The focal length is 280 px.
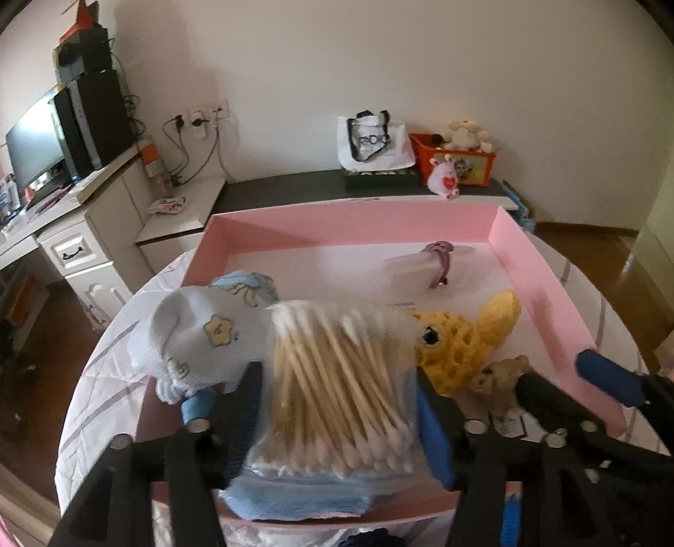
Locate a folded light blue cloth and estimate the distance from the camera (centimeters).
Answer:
(296,495), 9.0 centimeters

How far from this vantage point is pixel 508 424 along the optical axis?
0.174 m

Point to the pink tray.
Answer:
(356, 216)

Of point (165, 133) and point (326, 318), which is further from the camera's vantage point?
point (165, 133)

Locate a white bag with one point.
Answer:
[374, 140]

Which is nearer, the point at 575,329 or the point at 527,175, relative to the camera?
the point at 575,329

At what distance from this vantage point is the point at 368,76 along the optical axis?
0.931 meters

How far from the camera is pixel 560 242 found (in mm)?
1559

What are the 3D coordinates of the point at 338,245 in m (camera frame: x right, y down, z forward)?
(0.002, -0.032, 0.329)

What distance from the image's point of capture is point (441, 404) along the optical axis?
8.5 cm

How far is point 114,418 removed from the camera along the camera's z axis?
18.3 cm

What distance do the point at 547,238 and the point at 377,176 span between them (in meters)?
1.350

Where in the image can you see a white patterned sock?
[200,335]

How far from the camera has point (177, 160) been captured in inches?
42.22

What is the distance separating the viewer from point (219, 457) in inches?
2.45

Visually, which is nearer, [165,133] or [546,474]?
[546,474]

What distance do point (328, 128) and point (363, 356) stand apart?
1.159 metres

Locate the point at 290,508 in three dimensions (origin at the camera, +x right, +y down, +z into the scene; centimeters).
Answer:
(-2.0, 9.7, 9.0)

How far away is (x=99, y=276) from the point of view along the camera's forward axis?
0.762 metres

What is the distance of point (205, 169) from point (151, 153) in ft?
0.884

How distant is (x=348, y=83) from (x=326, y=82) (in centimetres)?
8.2
